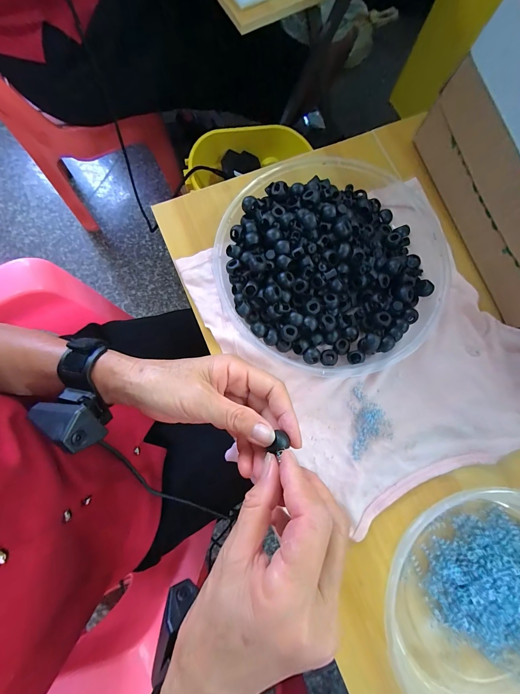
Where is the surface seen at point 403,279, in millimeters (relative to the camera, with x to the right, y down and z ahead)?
(150, -71, 291)

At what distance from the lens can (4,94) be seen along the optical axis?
47.7 cm

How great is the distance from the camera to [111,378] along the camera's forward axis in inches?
8.78

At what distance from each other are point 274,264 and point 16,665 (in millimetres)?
352

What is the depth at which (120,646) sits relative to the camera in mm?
284

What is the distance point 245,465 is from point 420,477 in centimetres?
19.1

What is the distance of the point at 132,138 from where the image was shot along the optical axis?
63.5 cm

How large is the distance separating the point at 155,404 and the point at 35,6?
61.8 centimetres

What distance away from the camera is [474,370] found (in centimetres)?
29.7

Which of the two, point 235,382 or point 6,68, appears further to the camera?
point 6,68

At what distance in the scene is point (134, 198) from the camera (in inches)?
35.51

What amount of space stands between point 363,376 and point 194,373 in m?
0.178

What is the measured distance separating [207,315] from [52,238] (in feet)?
2.853

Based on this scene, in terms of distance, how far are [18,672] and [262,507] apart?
0.195m

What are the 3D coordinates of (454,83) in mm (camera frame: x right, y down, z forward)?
(201, -272, 286)

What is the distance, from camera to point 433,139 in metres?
0.335

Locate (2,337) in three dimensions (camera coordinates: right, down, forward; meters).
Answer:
(-0.236, -0.008, 0.254)

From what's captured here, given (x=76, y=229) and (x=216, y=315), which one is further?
(x=76, y=229)

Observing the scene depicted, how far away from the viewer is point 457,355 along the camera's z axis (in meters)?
0.300

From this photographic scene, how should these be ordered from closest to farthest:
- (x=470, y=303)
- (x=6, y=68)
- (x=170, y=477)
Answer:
1. (x=470, y=303)
2. (x=170, y=477)
3. (x=6, y=68)

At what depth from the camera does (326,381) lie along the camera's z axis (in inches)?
11.39

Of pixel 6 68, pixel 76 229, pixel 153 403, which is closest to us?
pixel 153 403

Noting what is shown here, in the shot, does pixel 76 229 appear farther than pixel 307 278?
Yes
